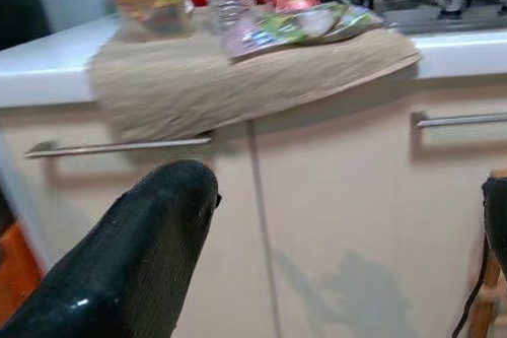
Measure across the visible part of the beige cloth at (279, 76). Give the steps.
Physical size: about 32.7 cm
Edge pixels: (96, 92), (406, 66)
Apparent size = sqrt((406 - 96)^2 + (92 - 66)^2) = 311 px
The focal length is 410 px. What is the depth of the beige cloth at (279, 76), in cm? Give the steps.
Depth = focal length * physical size / apparent size = 410 * 32.7 / 311 = 43.1 cm
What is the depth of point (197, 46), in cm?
48.2
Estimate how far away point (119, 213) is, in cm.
7.0
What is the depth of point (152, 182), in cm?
8.0
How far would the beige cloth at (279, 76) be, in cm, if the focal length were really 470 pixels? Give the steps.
Depth = focal length * physical size / apparent size = 470 * 32.7 / 311 = 49.4 cm
